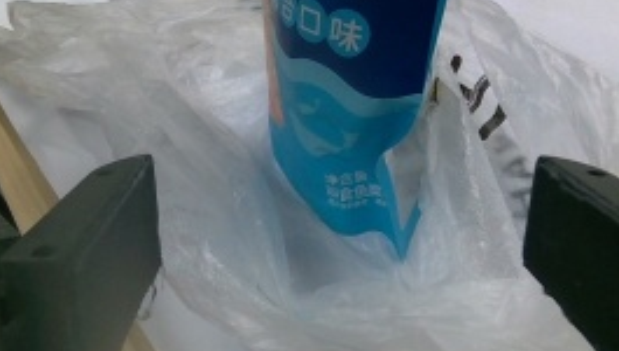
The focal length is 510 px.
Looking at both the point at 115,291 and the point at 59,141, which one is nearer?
the point at 115,291

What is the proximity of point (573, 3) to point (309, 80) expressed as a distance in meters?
0.29

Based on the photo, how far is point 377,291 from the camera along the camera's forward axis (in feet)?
0.66

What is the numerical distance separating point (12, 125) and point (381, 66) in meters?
0.28

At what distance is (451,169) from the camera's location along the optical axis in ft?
0.72

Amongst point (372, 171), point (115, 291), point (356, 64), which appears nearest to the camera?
point (115, 291)

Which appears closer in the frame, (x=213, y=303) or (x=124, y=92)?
(x=213, y=303)

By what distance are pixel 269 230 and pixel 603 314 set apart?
160 mm

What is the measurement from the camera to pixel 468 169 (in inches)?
8.47

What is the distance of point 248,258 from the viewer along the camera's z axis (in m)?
0.22

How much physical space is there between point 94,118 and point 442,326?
240 mm

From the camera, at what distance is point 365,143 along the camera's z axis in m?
0.18

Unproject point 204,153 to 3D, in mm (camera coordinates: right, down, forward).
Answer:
(-57, -12, 276)

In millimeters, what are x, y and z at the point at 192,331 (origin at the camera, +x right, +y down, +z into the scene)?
(-45, 60, 198)

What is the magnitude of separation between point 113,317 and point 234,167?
18.8 centimetres

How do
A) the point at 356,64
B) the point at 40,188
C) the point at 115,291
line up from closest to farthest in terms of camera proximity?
the point at 115,291
the point at 356,64
the point at 40,188

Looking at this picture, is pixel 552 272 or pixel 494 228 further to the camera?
pixel 494 228

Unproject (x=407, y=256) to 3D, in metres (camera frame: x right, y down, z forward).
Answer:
(0.040, 0.033, 0.210)

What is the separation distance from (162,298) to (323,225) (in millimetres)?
75

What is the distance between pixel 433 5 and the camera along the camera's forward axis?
14.0cm

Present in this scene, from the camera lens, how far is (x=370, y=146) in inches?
7.18

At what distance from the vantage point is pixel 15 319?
6.4cm

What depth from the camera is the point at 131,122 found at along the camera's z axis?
0.972 ft
